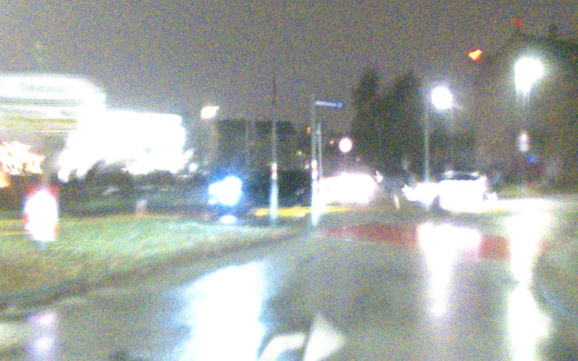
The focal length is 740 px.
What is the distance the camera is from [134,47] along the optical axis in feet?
42.5

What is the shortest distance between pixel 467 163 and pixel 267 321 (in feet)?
74.6

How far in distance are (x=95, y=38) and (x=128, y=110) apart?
127 centimetres

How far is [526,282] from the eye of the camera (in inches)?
409

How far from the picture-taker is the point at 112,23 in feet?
41.6

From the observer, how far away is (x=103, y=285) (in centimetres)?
1006

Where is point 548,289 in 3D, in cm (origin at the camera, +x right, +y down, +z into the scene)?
(342, 136, 954)

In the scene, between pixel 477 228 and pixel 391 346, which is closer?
pixel 391 346

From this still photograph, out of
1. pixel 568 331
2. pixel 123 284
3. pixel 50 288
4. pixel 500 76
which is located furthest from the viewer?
pixel 500 76

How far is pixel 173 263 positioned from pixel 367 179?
52925 mm

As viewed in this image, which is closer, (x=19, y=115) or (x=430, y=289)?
(x=430, y=289)

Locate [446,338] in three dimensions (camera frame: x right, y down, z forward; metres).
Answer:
(1.49, 1.43, 6.93)

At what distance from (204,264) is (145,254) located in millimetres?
972

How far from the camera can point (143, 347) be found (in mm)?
6657

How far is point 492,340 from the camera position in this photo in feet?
22.1

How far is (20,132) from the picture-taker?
1283cm

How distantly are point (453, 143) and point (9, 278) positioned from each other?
22459 millimetres

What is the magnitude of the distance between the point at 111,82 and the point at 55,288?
14.7 ft

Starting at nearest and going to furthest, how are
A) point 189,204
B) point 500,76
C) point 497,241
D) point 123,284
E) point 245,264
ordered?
point 123,284 < point 245,264 < point 497,241 < point 189,204 < point 500,76

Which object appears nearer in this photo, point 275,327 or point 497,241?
point 275,327

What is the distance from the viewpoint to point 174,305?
8528 mm

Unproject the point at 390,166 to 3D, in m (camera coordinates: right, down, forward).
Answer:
(8.91, -1.15, 64.15)

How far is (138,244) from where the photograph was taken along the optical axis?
13629mm
